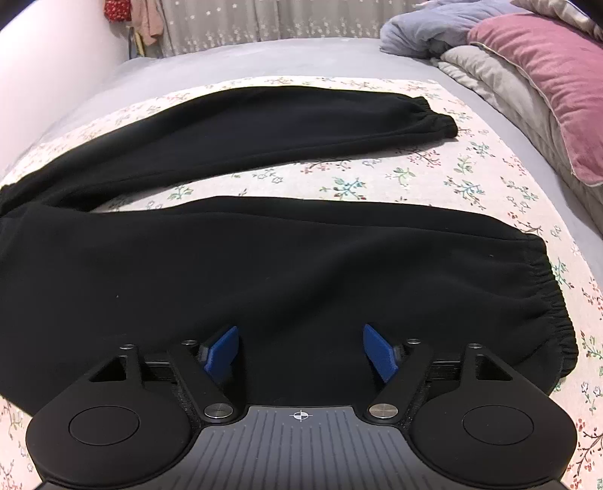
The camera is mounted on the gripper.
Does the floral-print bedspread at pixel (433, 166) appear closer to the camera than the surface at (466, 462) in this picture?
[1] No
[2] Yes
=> 1
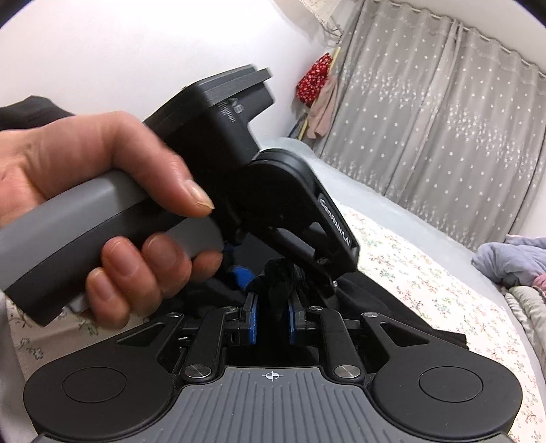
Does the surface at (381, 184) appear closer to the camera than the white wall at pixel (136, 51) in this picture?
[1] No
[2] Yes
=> 1
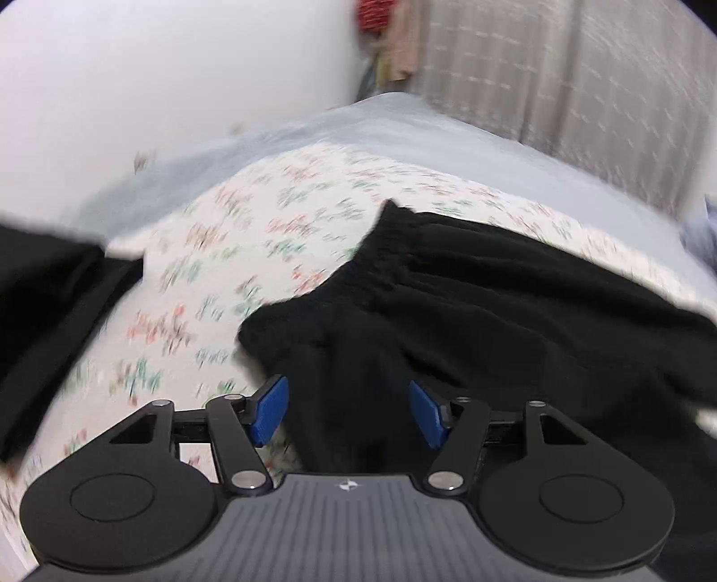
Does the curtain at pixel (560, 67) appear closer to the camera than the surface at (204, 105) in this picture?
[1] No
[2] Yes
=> 1
